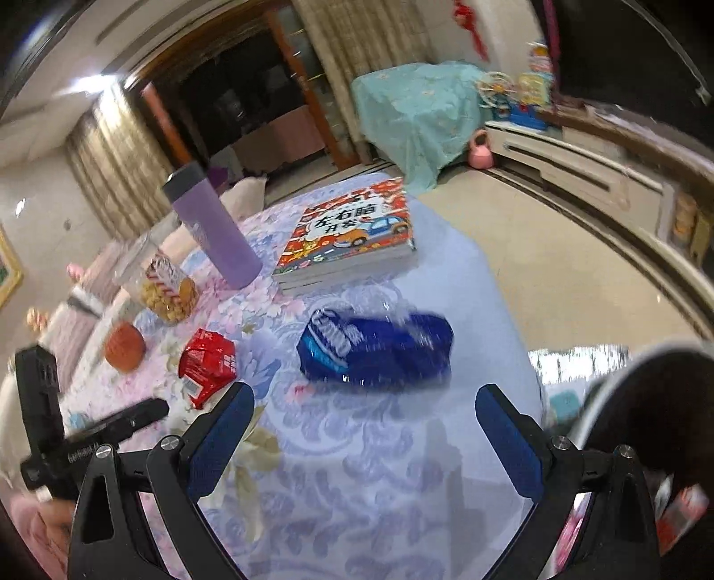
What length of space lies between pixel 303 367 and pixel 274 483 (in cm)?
8.9

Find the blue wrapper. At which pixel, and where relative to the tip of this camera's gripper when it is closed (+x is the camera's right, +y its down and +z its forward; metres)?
[375, 350], offset (0.006, -0.011, 0.031)

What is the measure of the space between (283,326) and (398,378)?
0.525 ft

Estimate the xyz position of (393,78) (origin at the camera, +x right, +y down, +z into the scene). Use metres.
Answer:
(0.231, -1.701, 1.513)

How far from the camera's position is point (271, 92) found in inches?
96.05

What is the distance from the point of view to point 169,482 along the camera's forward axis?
1.85 inches

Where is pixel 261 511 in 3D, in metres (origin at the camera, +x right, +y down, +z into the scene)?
(-0.071, 0.143, 0.143)

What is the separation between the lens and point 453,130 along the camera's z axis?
1332 mm

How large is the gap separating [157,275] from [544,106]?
5.171 ft

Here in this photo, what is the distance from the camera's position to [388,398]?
0.175 metres

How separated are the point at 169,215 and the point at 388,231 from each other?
103.28 inches

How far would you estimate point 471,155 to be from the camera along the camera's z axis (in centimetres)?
144.9

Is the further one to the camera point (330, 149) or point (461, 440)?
point (330, 149)

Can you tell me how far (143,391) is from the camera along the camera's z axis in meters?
0.294

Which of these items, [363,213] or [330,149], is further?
[330,149]

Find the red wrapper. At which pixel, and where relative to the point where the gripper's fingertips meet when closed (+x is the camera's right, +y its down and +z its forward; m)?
(208,364), offset (-0.150, 0.019, 0.101)

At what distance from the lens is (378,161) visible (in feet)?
7.153

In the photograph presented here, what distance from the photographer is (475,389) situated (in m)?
0.154

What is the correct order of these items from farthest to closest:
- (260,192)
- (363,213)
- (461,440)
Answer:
(260,192) → (363,213) → (461,440)
